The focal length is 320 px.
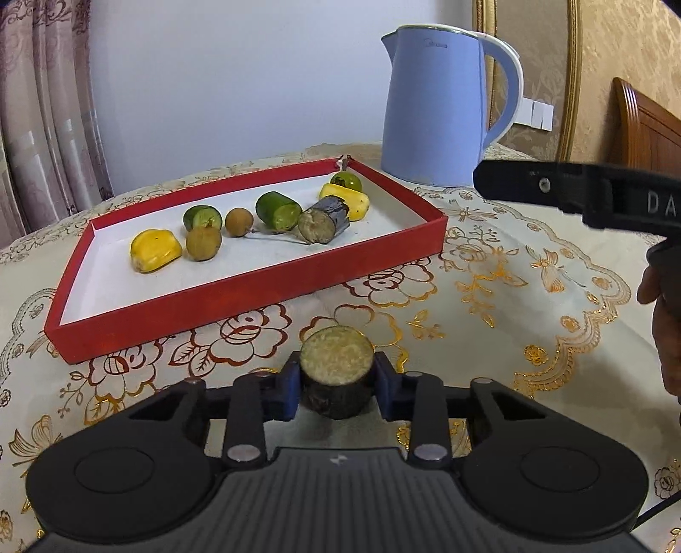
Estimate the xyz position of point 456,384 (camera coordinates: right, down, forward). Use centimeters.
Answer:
(6.5, 5.6, 16.0)

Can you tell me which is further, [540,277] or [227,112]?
[227,112]

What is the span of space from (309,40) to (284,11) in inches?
5.18

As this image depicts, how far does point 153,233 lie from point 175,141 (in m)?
0.904

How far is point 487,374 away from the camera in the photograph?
0.540 feet

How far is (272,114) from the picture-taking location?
35.68 inches

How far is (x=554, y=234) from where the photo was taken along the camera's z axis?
0.997ft

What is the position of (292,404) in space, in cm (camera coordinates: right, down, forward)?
(-1.5, 4.0, 10.0)

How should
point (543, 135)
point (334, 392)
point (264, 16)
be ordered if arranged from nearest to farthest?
point (334, 392)
point (264, 16)
point (543, 135)

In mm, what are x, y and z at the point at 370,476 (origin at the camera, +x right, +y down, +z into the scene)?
(6, 38, 54)

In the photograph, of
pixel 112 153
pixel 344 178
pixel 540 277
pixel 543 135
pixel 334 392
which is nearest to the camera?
pixel 334 392

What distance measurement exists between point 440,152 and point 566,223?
19.5 centimetres

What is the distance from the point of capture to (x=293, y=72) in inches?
32.39

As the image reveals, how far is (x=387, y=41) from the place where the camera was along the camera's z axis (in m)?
0.354

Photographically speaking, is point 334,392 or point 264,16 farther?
point 264,16

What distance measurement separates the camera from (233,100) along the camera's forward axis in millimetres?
862

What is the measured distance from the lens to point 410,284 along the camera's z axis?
9.05 inches

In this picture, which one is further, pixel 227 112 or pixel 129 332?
pixel 227 112

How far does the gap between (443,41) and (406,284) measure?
1.057 ft

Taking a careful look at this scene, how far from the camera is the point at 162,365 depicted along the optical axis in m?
0.167

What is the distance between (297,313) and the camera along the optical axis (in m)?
0.206

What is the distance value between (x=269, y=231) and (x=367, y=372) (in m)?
0.203

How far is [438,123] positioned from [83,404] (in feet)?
1.511
